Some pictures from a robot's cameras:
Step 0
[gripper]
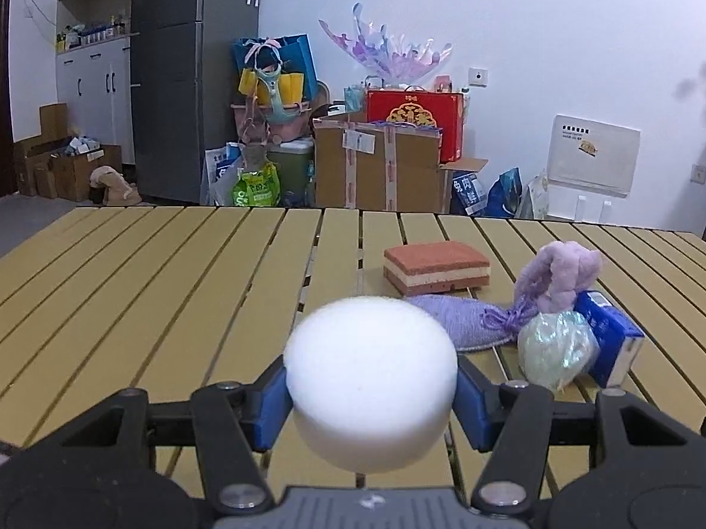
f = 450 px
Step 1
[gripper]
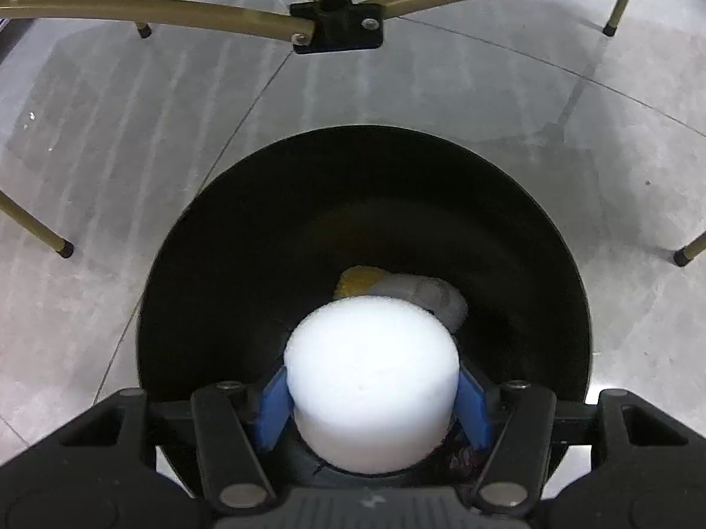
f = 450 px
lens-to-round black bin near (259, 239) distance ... 0.28 m
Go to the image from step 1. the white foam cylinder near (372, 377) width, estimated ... 0.05 m
